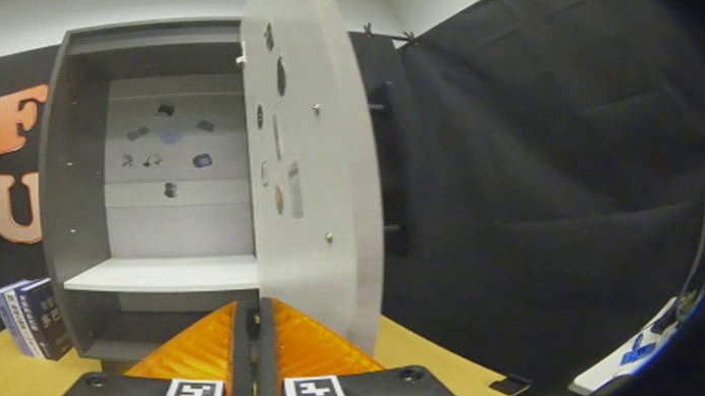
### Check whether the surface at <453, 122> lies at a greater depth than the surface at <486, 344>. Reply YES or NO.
YES.

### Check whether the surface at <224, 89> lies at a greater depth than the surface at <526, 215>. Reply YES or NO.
NO.

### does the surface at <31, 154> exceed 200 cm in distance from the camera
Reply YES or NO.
NO.

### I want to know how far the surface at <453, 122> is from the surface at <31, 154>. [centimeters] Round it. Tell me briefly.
~161 cm

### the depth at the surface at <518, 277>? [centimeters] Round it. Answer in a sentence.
I'd say 106 cm.

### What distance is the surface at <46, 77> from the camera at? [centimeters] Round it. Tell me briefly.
81 cm, roughly.

